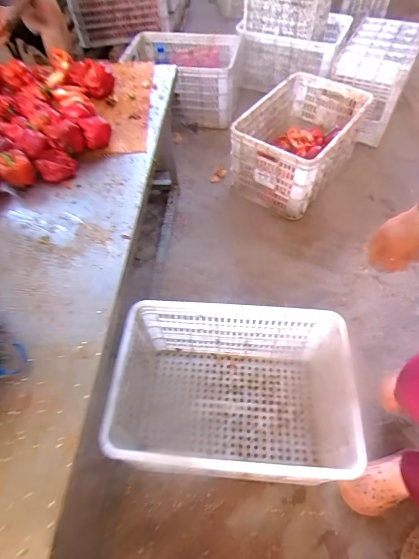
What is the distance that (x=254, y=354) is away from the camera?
1090 millimetres

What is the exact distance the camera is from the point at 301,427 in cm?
97.9

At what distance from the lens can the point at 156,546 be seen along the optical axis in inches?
32.51

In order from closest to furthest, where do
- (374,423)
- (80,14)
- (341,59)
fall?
(374,423) < (341,59) < (80,14)

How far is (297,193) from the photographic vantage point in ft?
4.429

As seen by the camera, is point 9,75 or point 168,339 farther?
point 9,75

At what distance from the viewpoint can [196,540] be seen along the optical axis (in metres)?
0.839

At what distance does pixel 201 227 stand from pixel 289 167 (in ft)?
1.367

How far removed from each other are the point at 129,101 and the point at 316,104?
0.883 m

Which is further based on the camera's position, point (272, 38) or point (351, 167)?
point (272, 38)

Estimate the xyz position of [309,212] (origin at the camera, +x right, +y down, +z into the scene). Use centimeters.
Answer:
(41.6, -27.7, 142.5)

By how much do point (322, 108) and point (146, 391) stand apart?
4.769 ft

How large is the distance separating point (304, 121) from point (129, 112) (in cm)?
90.5

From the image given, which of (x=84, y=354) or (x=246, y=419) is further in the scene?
(x=246, y=419)

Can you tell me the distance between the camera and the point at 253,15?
1.888m

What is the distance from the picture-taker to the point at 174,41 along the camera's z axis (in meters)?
1.884

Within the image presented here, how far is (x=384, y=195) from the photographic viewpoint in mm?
1678

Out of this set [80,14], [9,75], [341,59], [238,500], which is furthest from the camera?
[80,14]

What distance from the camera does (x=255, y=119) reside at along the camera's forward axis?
144.0 cm

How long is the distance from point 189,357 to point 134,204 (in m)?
0.497

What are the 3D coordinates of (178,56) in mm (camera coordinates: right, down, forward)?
(-176, -1250, 1932)

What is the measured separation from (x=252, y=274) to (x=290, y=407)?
1.633 ft

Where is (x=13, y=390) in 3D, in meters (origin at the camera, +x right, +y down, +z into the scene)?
(-0.373, 0.211, 0.656)
